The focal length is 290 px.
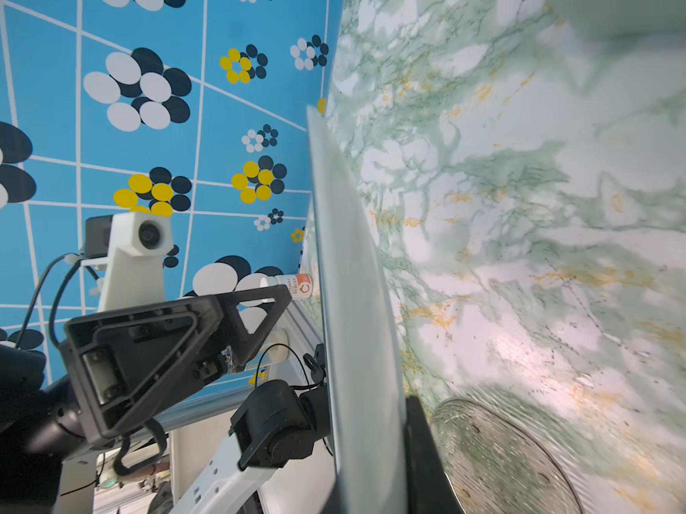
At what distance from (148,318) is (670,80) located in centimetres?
34.3

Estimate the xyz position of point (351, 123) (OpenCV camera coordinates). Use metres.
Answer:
(0.017, -0.191, 0.434)

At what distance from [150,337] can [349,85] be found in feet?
1.296

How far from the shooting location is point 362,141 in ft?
1.343

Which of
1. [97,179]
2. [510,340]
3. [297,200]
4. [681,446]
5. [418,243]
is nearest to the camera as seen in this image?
[681,446]

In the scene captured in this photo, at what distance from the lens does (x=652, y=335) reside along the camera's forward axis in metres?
0.154

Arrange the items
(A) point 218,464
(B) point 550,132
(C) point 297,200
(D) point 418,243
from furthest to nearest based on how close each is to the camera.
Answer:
(C) point 297,200
(A) point 218,464
(D) point 418,243
(B) point 550,132

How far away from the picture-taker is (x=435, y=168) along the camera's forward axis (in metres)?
0.298

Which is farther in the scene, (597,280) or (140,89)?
(140,89)

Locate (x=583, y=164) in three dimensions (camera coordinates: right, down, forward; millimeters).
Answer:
(174, -63, 183)

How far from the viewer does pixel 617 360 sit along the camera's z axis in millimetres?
170

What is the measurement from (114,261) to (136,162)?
1.044 feet

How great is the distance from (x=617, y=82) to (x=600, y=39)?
33 mm

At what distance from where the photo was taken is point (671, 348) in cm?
14.7

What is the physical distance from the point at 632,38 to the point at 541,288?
0.169 metres

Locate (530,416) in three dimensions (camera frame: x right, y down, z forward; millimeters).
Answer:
(156, 125, 220)

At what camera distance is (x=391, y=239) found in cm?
35.9

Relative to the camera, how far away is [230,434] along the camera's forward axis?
0.400 metres

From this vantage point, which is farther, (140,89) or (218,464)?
(140,89)

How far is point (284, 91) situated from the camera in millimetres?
537

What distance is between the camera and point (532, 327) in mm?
217

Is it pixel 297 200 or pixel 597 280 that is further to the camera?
pixel 297 200

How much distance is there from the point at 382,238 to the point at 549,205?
0.203 metres
